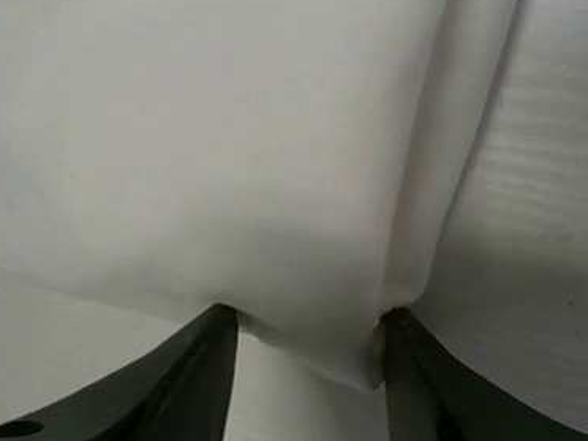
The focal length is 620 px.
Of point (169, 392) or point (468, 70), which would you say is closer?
point (169, 392)

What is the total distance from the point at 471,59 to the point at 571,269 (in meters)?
0.05

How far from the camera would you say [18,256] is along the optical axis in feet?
0.66

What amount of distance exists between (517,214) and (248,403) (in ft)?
0.32

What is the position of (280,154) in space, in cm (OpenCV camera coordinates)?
(-0.3, -1.5, 14.2)

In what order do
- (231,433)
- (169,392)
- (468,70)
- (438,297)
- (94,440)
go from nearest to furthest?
(94,440), (169,392), (468,70), (438,297), (231,433)

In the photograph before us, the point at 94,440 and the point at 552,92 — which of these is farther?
the point at 552,92

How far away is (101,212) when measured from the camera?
177 mm

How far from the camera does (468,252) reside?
0.430 feet

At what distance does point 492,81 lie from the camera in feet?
0.39

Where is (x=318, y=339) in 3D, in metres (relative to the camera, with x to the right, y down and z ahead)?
(0.006, 0.029, 0.149)

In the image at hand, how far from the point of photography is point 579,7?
0.11m

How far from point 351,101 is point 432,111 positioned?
17mm

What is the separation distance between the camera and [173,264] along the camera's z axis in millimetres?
166

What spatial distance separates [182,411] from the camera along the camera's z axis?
0.300ft

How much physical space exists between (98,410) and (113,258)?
9.8 centimetres

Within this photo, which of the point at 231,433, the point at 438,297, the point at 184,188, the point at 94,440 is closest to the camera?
the point at 94,440

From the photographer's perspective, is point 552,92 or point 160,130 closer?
point 552,92

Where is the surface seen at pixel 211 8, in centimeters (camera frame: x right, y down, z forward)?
(-1.9, -4.8, 14.3)

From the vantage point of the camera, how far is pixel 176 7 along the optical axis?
0.487ft

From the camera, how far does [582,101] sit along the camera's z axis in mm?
111

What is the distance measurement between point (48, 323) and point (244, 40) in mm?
131
